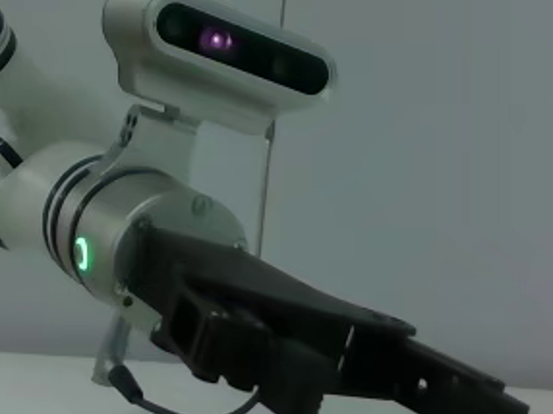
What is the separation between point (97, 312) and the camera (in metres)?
0.831

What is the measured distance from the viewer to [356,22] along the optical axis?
2.629 feet

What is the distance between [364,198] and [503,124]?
10.9 centimetres

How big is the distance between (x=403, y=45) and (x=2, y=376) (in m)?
0.352

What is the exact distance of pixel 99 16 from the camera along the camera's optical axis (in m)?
0.784

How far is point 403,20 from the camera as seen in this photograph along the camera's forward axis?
2.639 ft

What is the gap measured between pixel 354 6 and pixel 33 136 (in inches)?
12.30

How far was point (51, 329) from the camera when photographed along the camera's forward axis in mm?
833

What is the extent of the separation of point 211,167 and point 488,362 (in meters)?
0.251

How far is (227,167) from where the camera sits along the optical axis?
0.815m

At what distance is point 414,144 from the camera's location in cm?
82.6

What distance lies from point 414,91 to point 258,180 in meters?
0.124

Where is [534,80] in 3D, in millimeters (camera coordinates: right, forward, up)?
(178, 824, 88)

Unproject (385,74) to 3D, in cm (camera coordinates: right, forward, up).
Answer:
(7.5, 81.2, 9.1)

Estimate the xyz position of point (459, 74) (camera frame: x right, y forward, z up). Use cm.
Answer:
(12.5, 81.7, 9.1)

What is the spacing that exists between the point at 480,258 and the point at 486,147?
80mm

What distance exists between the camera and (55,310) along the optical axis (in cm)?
83.0

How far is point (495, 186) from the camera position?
2.754 ft
